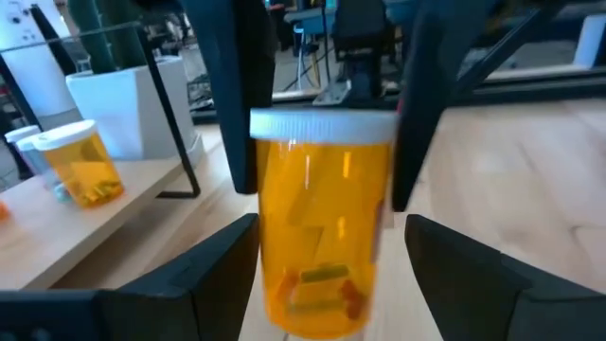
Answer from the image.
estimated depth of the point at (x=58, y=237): 23cm
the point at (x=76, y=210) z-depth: 27cm
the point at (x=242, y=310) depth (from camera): 9cm
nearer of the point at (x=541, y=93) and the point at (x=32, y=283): the point at (x=32, y=283)
